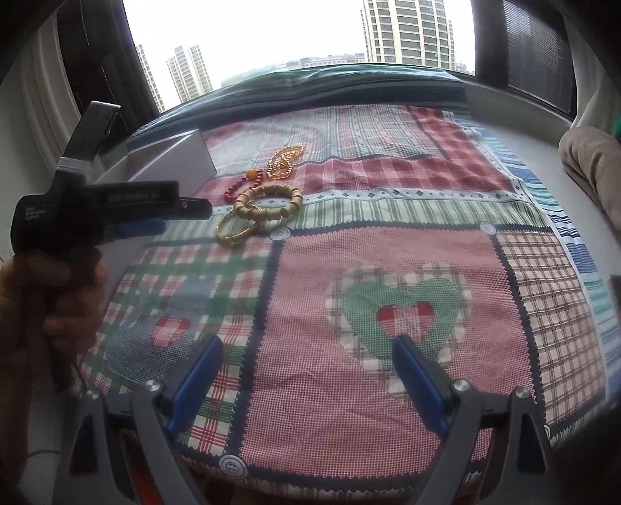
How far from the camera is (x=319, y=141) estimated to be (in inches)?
16.14

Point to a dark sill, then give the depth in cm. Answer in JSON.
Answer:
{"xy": [349, 86], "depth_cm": 49.6}

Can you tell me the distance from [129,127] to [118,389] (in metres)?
1.14

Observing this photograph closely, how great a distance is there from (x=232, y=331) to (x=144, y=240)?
0.774 feet

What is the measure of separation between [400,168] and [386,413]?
0.31 metres

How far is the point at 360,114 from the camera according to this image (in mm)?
497

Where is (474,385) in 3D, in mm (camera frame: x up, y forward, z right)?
(-85, 127, 123)

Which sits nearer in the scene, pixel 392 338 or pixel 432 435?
pixel 432 435

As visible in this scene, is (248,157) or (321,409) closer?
(321,409)

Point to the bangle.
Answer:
(229, 238)

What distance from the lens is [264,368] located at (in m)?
0.17

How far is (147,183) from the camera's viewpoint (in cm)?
11.9

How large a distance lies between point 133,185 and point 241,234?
15.4cm

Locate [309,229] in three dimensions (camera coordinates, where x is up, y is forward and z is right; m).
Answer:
(0.042, 0.257, 0.004)

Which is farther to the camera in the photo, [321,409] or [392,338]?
[392,338]

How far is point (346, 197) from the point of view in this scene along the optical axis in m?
0.28

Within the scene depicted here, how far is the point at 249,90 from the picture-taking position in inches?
20.98

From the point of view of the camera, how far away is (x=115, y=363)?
18.1 centimetres

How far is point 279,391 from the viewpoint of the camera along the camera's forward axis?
0.15 m
